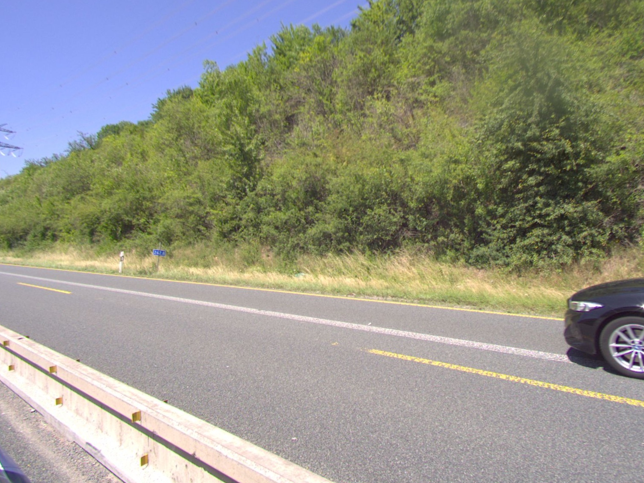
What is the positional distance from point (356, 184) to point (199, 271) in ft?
26.3

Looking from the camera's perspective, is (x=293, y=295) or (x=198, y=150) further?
(x=198, y=150)

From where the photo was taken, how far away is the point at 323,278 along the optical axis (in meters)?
13.1

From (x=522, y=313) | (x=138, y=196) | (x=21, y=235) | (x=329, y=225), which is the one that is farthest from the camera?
(x=21, y=235)

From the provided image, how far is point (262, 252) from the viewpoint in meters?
18.7

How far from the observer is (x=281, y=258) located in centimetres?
1743

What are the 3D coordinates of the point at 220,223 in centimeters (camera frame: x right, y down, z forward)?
(-491, -85, 2083)

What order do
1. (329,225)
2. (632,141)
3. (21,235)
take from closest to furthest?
(632,141)
(329,225)
(21,235)

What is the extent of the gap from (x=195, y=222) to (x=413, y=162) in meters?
13.8

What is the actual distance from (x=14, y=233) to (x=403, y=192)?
45.5 meters

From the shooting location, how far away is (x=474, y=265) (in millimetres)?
12349

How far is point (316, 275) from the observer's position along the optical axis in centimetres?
1462

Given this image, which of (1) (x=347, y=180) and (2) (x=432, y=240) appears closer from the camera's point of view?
(2) (x=432, y=240)

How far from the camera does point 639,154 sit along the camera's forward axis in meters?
9.56

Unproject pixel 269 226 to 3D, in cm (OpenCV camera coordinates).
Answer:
(-224, -62, 1834)

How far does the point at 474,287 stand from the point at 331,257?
6.03m

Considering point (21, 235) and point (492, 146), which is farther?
point (21, 235)

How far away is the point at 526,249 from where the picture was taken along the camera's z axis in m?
11.3

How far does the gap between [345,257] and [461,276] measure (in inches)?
192

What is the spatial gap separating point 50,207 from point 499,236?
40.9 m

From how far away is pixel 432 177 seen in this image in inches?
515

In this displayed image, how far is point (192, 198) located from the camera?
22656 millimetres

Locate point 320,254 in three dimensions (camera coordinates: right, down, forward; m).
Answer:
(-0.07, 0.47, 16.36)
